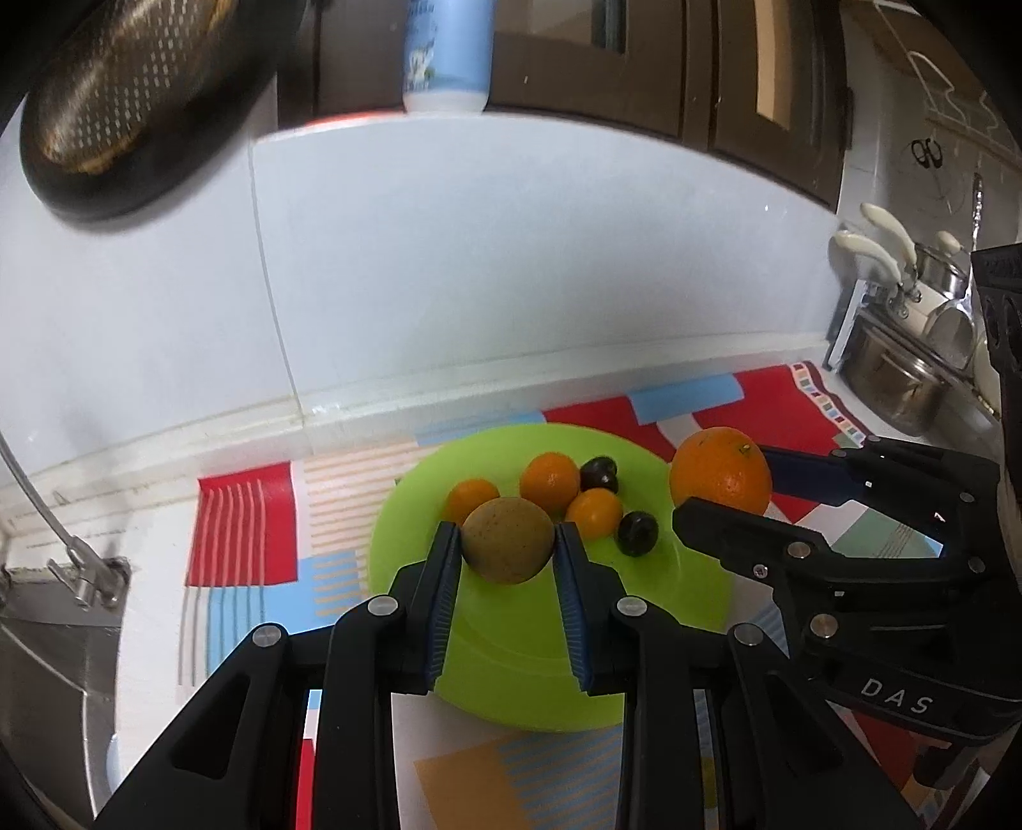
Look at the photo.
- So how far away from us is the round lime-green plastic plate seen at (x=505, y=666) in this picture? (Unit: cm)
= 17
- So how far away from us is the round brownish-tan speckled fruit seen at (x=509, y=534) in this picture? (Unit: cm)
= 10
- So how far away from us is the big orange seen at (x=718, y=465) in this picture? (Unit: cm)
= 11
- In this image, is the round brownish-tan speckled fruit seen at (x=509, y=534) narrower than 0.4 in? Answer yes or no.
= No
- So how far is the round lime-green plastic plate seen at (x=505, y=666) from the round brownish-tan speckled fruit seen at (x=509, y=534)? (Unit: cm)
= 11
